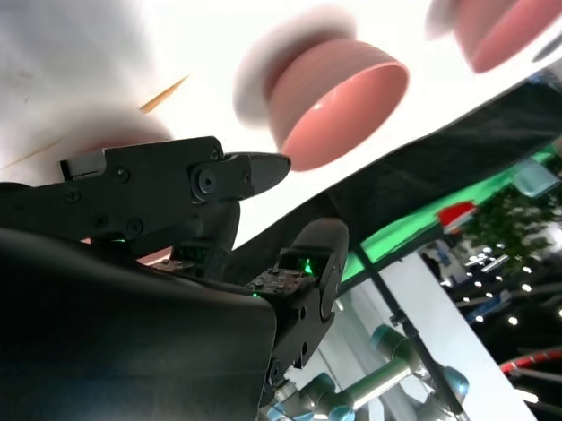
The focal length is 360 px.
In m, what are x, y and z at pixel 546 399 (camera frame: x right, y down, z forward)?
(3.125, 2.234, 4.061)

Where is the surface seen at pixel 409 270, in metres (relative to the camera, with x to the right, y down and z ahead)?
(0.699, 0.330, 1.915)

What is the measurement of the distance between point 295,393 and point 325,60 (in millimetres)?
1286

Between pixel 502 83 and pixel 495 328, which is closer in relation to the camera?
pixel 502 83

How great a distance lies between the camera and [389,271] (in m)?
1.930

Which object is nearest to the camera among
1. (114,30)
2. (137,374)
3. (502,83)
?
(137,374)

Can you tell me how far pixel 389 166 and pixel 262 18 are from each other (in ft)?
2.238

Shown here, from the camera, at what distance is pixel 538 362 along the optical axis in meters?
4.264

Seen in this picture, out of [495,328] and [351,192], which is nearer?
[351,192]

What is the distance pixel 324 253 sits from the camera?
0.448 ft

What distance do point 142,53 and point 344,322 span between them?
1.751 m

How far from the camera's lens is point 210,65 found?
0.238 meters

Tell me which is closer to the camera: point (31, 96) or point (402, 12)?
point (31, 96)

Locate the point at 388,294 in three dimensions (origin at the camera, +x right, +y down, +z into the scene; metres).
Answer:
(0.258, 0.201, 0.841)

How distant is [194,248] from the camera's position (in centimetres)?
10.9

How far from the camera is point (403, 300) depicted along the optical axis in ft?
6.201

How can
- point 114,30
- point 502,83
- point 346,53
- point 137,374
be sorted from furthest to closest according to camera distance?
point 502,83, point 346,53, point 114,30, point 137,374

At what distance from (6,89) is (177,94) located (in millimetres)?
96

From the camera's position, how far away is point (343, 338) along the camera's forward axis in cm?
179.2

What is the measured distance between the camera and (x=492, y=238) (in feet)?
10.052

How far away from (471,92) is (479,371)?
1.723m

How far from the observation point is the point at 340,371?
2.054 metres

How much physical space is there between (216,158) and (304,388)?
4.491 ft
